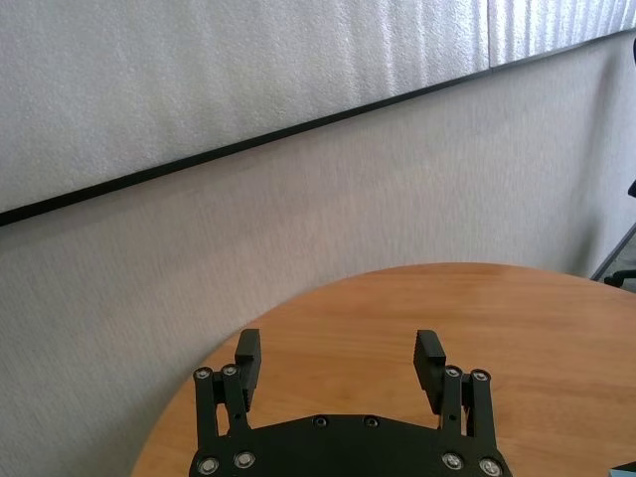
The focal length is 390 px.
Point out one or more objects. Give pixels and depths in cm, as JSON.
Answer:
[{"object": "table", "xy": [537, 329], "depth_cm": 43.5}]

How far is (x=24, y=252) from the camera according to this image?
14.71 inches

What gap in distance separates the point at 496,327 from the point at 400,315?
0.375 ft

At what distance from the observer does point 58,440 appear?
0.428 m

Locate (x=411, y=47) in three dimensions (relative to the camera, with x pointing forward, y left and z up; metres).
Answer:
(0.637, -0.162, 0.321)

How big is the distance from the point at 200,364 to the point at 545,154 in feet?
3.619

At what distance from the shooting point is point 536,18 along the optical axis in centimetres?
87.9

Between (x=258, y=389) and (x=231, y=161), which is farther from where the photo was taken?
(x=231, y=161)

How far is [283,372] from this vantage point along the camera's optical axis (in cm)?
45.4

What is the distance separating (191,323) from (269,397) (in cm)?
15.3

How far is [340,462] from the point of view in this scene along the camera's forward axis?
3.96 inches

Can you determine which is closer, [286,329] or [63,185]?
[63,185]

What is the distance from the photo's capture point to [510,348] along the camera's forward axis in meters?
0.418

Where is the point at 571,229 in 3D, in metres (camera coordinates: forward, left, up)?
(1.411, -0.943, 0.049)

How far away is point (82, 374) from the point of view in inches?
16.97

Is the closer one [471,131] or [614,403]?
[614,403]

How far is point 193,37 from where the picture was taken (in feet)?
1.365

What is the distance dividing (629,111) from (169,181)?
6.212ft
